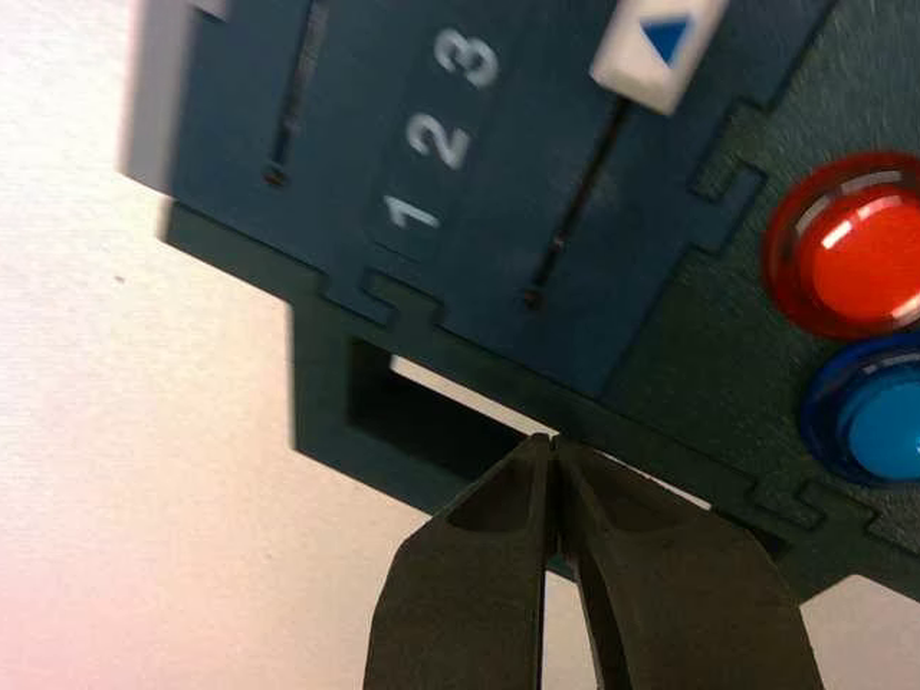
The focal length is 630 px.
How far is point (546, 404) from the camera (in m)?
0.134
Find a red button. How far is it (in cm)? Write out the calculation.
Location: (866, 245)
Endpoints: (851, 159), (878, 334)
Apparent size = √((878 - 851)² + (334 - 159)²) = 177 px
Physical size ≈ 3.1 cm
Depth = focal length · physical size / apparent size = 630 · 3.1 / 177 = 11.0 cm
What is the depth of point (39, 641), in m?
0.359
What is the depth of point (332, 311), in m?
0.136
